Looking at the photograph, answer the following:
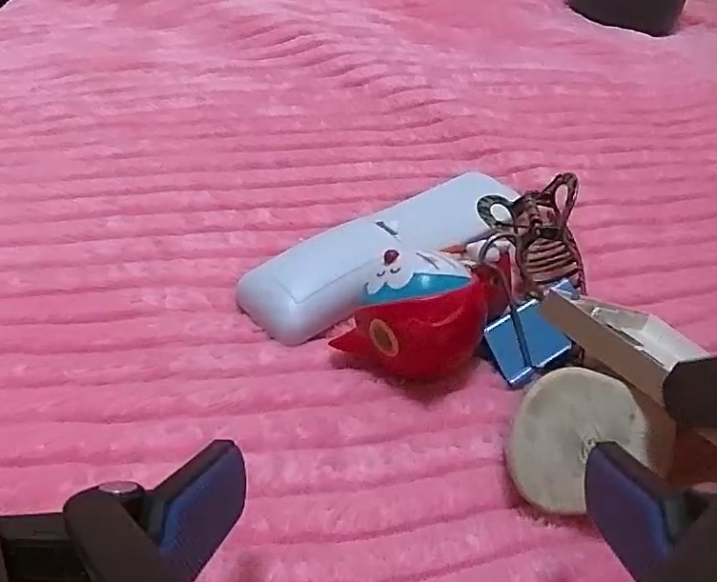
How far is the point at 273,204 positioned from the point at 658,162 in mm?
224

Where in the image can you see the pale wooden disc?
(574, 438)

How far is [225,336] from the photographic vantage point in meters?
0.258

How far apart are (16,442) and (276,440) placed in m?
0.086

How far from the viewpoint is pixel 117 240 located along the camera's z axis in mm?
297

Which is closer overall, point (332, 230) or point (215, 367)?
point (215, 367)

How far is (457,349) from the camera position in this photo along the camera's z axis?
23.4 centimetres

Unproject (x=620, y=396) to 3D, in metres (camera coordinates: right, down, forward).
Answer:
(0.075, 0.031, 0.195)

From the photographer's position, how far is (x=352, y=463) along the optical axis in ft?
0.707

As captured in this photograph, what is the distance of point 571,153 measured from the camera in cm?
38.4

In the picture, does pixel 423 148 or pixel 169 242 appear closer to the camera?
pixel 169 242

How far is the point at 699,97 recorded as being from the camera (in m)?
0.461

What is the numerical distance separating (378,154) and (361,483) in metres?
0.203

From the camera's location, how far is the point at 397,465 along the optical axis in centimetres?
21.5

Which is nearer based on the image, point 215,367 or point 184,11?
point 215,367

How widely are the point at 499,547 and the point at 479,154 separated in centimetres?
23.4

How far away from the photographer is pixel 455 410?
0.770 ft

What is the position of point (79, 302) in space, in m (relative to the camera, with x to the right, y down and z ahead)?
(-0.110, 0.005, 0.264)
